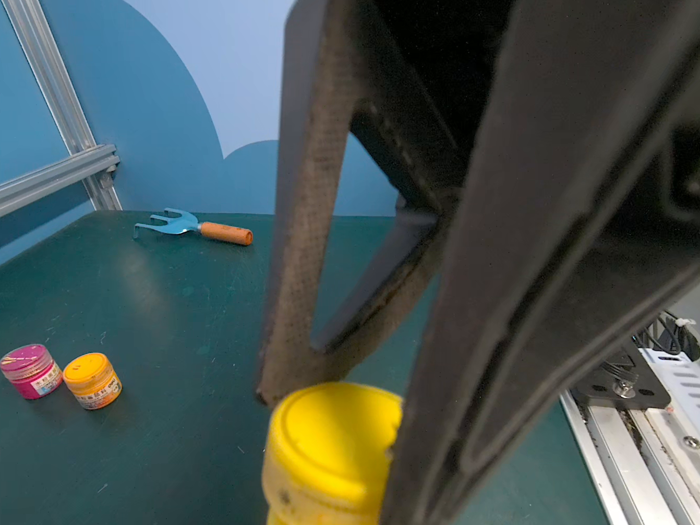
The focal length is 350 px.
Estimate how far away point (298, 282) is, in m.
0.078
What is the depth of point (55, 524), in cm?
22.3
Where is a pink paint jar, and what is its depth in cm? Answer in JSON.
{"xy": [29, 368], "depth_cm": 29.1}
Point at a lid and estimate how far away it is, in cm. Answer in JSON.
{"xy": [85, 370], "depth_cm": 28.2}
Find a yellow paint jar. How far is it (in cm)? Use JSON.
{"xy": [318, 468], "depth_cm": 6.3}
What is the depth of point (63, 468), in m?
0.252
